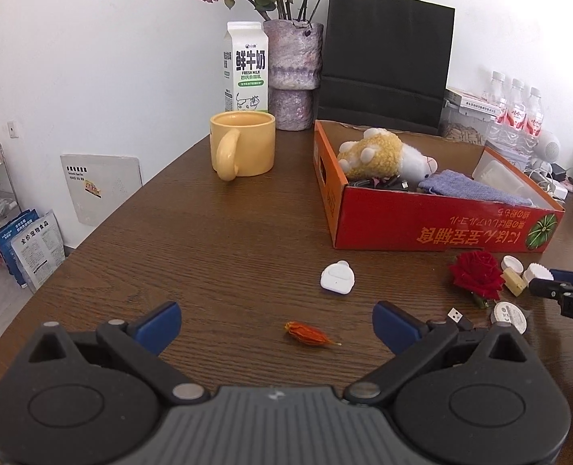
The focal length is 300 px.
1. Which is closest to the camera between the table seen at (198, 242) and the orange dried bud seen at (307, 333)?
The orange dried bud.
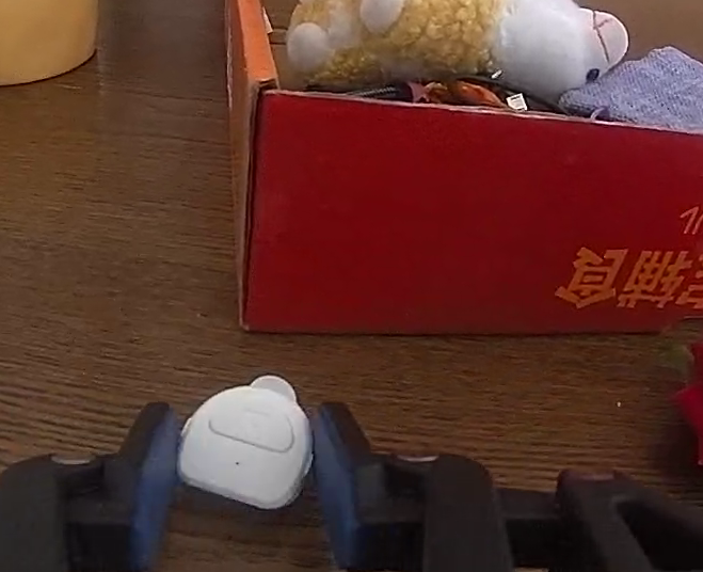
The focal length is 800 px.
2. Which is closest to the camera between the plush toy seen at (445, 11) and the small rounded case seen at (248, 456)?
The small rounded case.
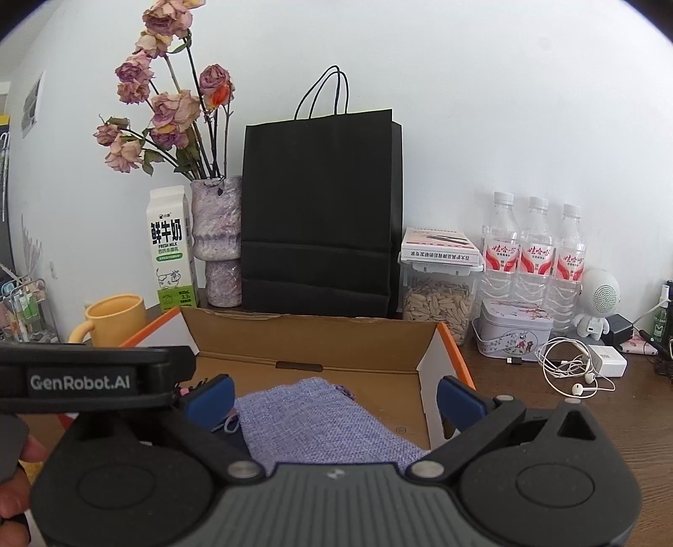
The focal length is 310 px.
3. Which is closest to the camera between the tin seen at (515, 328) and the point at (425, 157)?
The tin seen at (515, 328).
